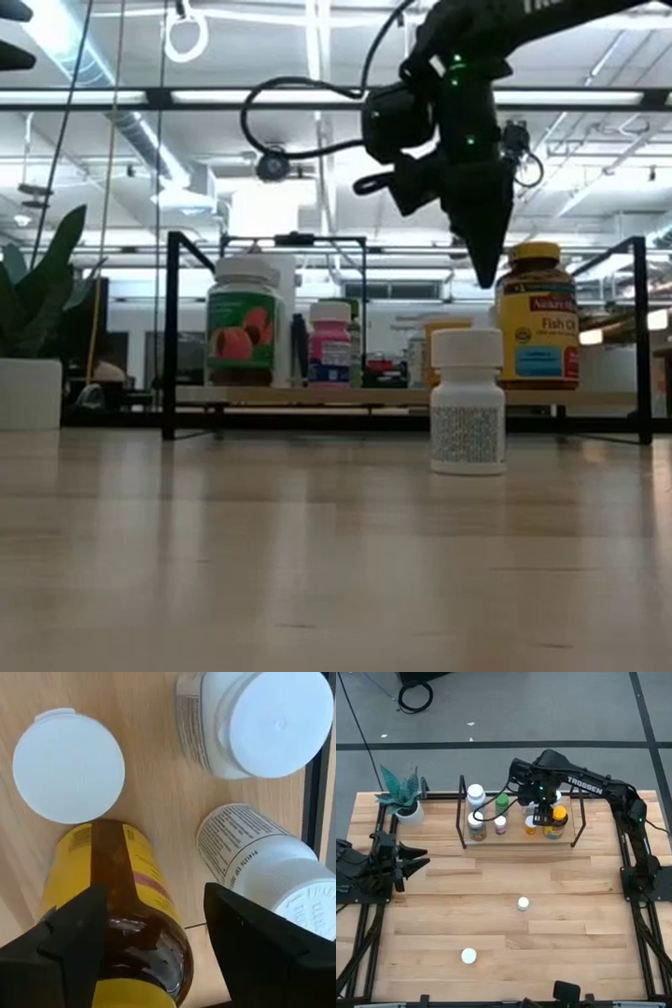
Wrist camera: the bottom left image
Operator: gripper axis vs the amber bottle at (115,887): inside 50 millimetres? Write 1 for yes and 0 for no.
Robot: 1
Operator: In the image from the wrist camera, what shift lines the gripper up on the flat white cap at (68,764)? Measure in millimetres.
Robot: Left: 35 millimetres, up: 42 millimetres.
Operator: How deep is the amber bottle at (115,887) relative to the fingertips, in the gripper's pointing direction? Measure in millimetres.
Robot: 17 millimetres.
Operator: Please estimate how far the flat white cap at (68,764) lies ahead of the gripper tips along its pointing axis. Measure in millimetres.
Robot: 27 millimetres.
